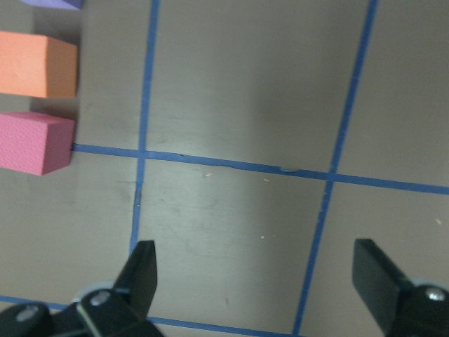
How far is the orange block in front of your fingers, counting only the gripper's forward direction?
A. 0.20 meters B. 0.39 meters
A

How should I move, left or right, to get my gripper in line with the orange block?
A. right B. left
B

